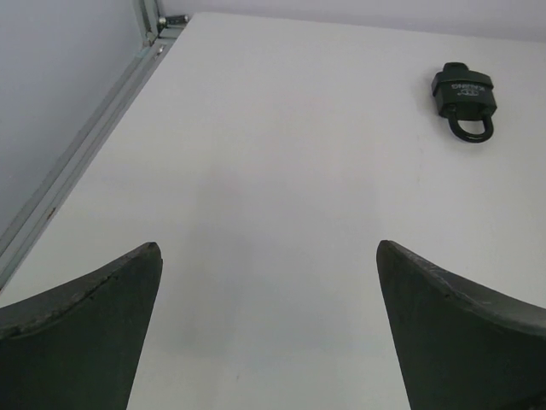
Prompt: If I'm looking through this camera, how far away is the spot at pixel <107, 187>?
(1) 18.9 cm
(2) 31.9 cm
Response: 2

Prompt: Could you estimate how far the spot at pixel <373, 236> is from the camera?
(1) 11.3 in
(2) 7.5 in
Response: 1

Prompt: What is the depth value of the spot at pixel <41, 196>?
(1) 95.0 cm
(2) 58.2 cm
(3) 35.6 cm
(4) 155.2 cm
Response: 3

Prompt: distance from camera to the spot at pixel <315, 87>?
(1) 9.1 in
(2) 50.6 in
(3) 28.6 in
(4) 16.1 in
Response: 4

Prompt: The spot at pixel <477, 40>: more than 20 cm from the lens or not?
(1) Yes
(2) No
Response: 1

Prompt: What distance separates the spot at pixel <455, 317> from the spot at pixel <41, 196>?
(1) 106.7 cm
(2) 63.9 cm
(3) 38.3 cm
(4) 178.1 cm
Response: 3

